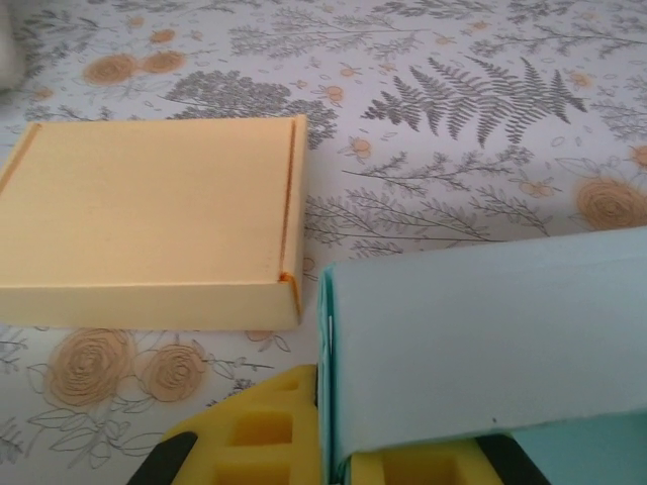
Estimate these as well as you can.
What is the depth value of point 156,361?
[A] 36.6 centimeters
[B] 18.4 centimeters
B
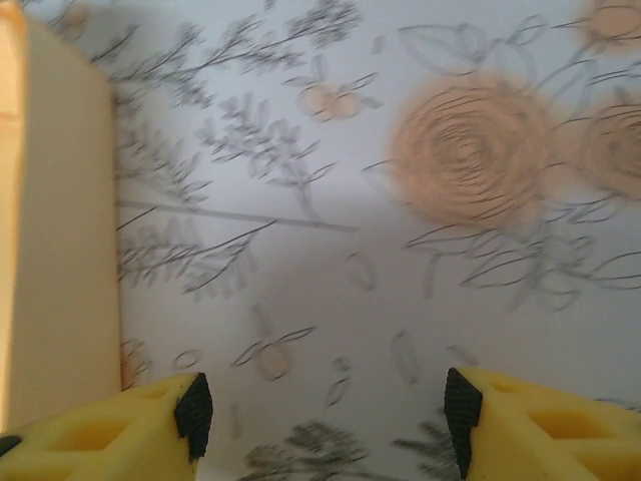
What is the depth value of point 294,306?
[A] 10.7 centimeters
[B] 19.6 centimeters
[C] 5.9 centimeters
A
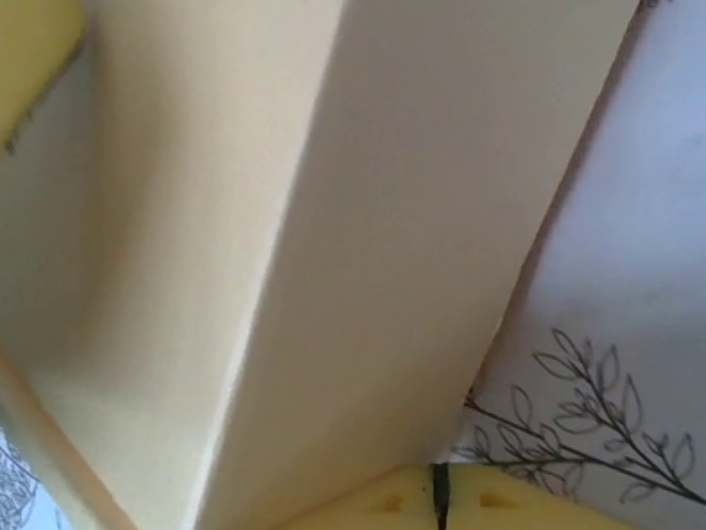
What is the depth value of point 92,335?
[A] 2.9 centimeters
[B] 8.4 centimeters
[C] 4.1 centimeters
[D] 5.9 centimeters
B
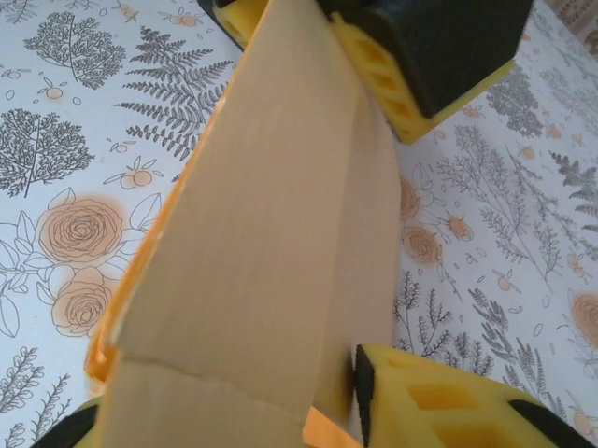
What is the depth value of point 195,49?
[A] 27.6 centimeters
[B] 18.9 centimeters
A
